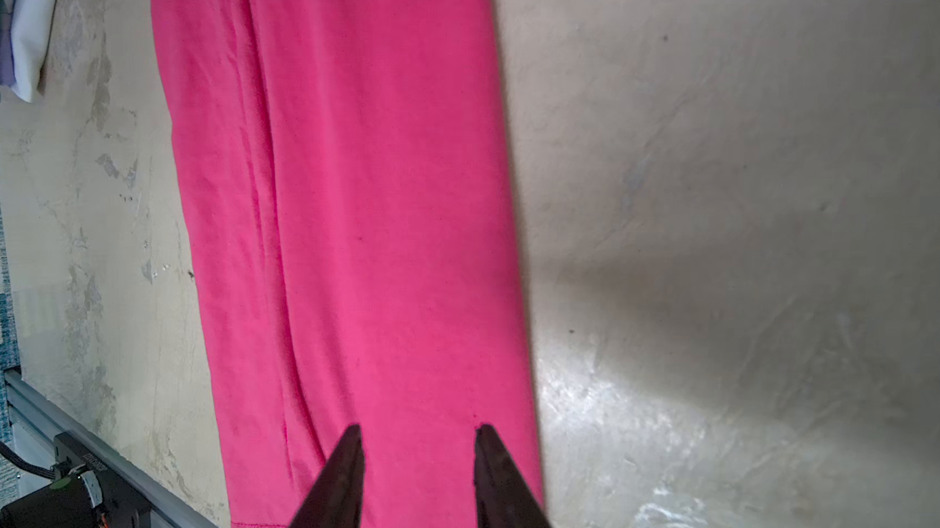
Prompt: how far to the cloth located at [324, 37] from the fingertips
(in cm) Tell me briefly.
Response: 16.2 cm in a straight line.

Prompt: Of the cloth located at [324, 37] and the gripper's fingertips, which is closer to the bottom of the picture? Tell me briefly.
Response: The gripper's fingertips are closer to the bottom edge than the cloth located at [324, 37].

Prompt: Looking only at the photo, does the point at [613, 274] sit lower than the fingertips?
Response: No.

